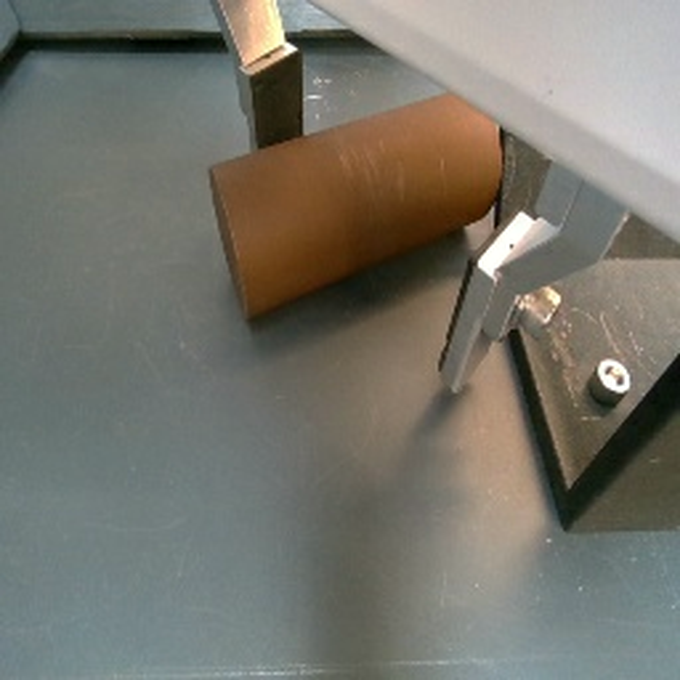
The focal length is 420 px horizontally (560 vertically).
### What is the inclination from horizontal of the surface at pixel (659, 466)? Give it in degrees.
89°

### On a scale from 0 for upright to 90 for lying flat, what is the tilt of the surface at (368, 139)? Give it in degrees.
80°

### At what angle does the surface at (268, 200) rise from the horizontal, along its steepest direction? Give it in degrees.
31°

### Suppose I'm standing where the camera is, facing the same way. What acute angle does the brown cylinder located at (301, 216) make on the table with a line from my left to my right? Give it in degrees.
24°

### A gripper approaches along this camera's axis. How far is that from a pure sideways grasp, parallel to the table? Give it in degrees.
51°

